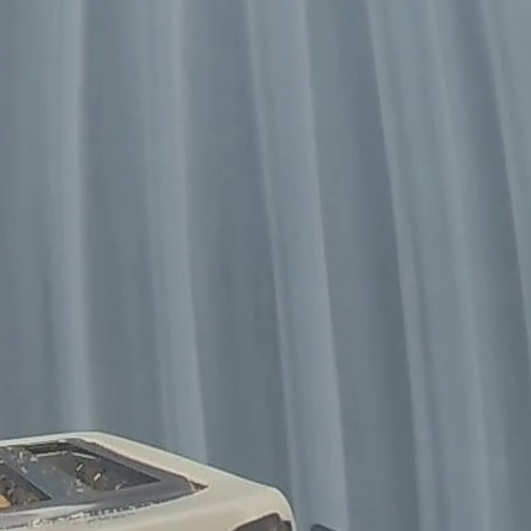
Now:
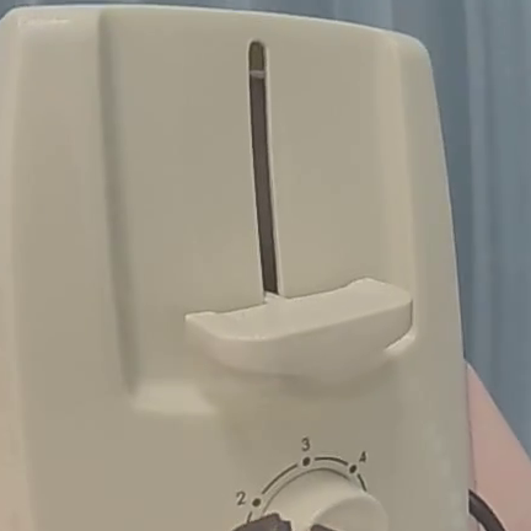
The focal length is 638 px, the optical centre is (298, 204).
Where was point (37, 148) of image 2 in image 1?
out of view
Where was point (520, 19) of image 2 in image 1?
[448, 235]
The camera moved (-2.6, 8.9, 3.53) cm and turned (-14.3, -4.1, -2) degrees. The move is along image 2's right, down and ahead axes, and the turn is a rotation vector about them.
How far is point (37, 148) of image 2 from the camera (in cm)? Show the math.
In image 1: out of view, so can't triangulate
Estimated depth ≈ 11.4 cm
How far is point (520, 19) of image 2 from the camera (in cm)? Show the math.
In image 1: (448, 235)
Lens distortion: too large to triangulate
Estimated depth ≈ 85.3 cm
